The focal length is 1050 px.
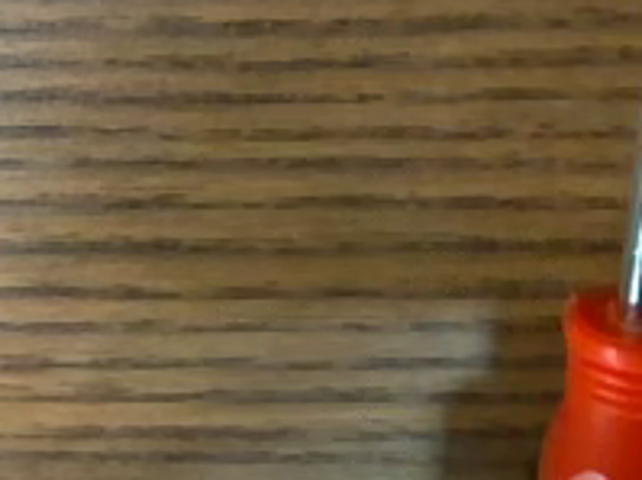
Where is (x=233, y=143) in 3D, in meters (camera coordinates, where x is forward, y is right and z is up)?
(0.080, -0.006, 0.007)

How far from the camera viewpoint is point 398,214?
3.21 inches

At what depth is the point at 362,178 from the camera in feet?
0.263

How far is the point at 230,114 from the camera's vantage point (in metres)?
0.079

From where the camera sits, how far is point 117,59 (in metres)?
0.077

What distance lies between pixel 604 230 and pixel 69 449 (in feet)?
0.165

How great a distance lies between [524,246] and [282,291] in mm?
20

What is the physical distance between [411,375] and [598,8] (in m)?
0.034

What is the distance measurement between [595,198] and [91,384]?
0.045 m

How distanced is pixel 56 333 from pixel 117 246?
1.0 cm

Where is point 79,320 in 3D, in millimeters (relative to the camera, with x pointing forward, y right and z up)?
(88, -20, -7)

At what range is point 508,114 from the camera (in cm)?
7.7

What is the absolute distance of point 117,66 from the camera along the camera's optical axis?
0.254 ft

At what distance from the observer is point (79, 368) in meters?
0.090

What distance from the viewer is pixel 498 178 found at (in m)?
0.080

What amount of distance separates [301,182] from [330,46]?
0.036 feet

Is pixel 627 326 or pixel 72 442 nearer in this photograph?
pixel 627 326

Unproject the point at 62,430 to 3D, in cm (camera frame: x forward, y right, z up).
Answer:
(9.3, -2.2, -1.7)

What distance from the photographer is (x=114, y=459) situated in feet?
0.310
